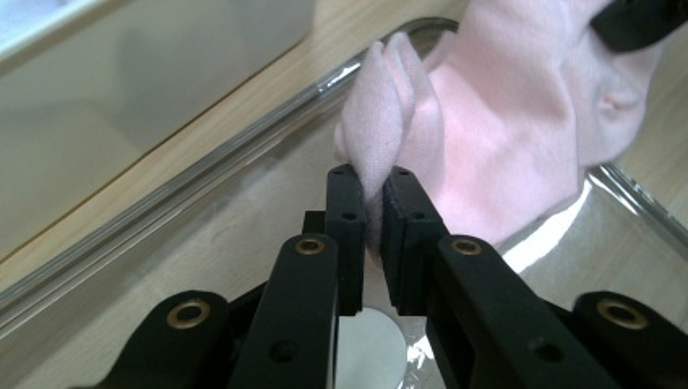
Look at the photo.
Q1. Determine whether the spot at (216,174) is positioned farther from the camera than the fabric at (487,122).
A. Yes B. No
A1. A

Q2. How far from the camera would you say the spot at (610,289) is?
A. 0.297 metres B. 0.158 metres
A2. B

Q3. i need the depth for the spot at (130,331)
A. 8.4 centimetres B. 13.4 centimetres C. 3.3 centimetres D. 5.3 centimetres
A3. B

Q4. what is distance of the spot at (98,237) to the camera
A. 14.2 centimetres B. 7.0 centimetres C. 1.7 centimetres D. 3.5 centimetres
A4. A

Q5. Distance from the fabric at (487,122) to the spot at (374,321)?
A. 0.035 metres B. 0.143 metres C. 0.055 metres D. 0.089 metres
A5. D

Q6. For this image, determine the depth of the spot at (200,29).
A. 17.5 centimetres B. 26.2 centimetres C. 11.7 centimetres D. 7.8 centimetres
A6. C

